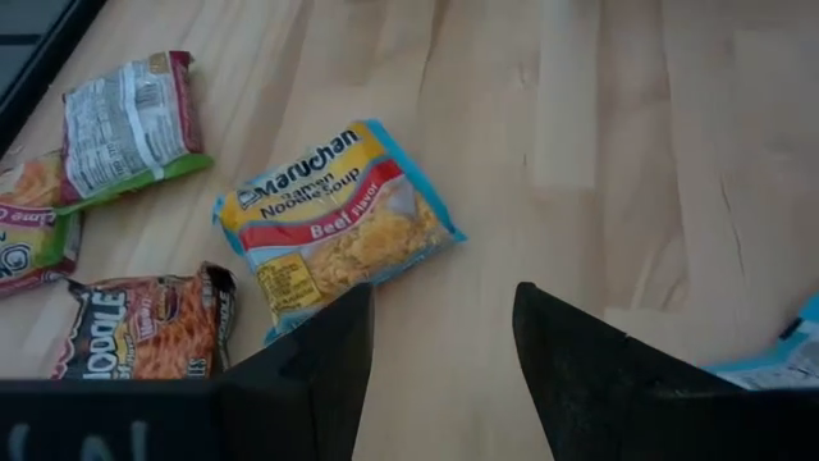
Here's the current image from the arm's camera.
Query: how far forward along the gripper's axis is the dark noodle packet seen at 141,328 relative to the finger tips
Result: About 112 mm.
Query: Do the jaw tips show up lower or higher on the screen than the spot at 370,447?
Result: Higher.
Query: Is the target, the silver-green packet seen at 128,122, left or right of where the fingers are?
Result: Left.
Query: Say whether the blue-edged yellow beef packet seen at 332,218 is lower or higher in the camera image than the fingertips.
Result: Higher.
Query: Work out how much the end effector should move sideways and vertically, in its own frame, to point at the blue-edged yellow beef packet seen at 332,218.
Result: Left by 60 mm, then down by 23 mm.
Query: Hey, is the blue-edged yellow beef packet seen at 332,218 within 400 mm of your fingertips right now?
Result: Yes.
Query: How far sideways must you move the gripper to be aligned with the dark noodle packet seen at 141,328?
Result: Left by 170 mm.
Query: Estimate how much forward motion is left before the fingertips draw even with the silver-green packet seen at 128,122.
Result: About 232 mm.
